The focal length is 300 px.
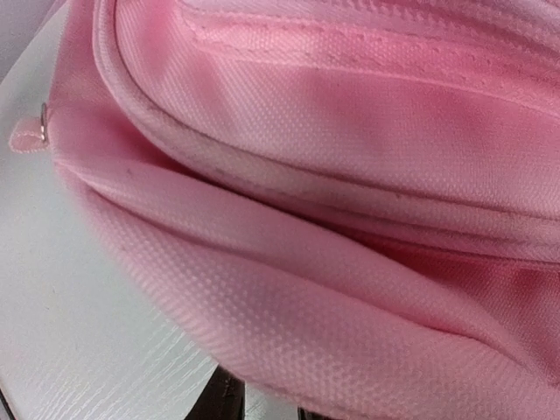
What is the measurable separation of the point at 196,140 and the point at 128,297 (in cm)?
7.9

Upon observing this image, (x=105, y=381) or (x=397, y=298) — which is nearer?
(x=397, y=298)

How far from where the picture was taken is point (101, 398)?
0.118 m

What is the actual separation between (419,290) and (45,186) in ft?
0.694

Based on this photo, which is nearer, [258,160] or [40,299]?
[258,160]

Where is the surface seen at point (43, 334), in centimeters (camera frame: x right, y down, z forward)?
(-14.0, 7.5, 13.5)

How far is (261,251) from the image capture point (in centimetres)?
9.1

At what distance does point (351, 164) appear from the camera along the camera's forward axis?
3.60 inches

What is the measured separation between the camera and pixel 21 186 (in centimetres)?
16.6

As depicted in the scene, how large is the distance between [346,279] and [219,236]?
41 mm

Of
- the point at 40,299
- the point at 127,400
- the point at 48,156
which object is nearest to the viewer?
the point at 127,400

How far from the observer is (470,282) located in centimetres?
9.3

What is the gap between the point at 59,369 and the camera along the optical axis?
128mm

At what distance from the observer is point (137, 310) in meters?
0.122

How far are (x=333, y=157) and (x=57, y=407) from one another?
20.6 cm

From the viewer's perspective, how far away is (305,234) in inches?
3.70

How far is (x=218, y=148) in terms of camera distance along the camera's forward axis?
10.7 centimetres

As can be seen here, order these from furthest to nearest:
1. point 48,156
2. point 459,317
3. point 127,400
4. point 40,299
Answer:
point 48,156
point 40,299
point 127,400
point 459,317

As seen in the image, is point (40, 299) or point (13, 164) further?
point (13, 164)

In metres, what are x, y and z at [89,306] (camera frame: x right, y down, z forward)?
(-0.094, 0.049, 0.129)

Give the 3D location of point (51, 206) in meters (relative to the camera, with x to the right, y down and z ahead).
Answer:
(-0.137, -0.003, 0.151)

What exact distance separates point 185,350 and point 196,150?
81mm

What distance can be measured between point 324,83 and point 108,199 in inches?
3.42
